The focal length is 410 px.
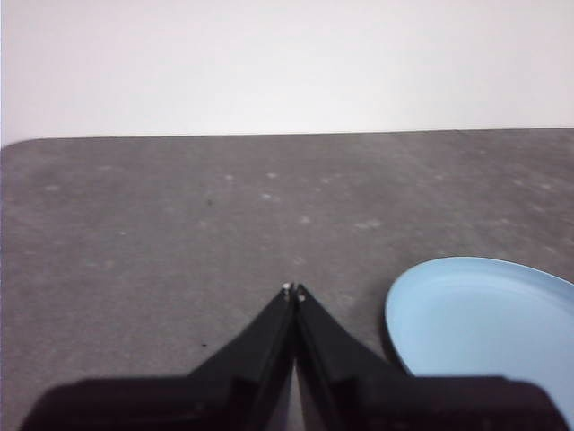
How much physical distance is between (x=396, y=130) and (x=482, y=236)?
421 millimetres

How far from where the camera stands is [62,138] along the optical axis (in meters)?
0.745

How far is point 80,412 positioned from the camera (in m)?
0.052

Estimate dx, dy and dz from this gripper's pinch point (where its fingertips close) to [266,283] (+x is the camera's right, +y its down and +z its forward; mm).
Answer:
(-26, 39, 264)

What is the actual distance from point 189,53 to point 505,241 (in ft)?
1.920

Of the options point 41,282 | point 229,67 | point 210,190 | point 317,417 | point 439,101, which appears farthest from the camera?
point 439,101

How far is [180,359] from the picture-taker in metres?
0.312

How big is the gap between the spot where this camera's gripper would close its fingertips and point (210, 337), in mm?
224

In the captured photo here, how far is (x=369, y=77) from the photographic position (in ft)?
2.609

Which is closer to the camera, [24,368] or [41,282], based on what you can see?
[24,368]

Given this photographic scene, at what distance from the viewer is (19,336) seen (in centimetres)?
32.6

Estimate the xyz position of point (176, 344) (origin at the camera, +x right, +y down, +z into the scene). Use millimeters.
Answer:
(-94, 102, 325)

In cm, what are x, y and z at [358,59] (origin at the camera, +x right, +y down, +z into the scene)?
(12.2, -29.7, 77.5)

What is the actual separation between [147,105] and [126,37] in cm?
11.6

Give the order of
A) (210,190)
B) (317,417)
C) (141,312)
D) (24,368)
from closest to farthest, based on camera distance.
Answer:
1. (317,417)
2. (24,368)
3. (141,312)
4. (210,190)

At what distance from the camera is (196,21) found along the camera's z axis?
2.286ft

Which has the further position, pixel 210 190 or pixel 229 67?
pixel 229 67

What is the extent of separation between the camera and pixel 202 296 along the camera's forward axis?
37.6 centimetres

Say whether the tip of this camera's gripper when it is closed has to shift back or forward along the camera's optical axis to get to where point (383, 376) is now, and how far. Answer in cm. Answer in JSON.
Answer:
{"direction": "back", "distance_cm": 7.4}

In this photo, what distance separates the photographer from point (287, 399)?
0.113 meters

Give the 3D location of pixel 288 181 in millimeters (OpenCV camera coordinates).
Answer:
(-9, -52, 617)

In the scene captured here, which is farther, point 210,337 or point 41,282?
point 41,282

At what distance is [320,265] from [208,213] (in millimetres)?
173

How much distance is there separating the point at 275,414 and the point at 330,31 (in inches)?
29.73

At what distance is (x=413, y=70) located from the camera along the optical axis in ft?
2.631

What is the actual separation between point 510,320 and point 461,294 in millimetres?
45

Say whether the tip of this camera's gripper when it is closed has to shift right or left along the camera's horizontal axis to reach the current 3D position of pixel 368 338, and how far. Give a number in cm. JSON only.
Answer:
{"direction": "right", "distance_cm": 6.2}
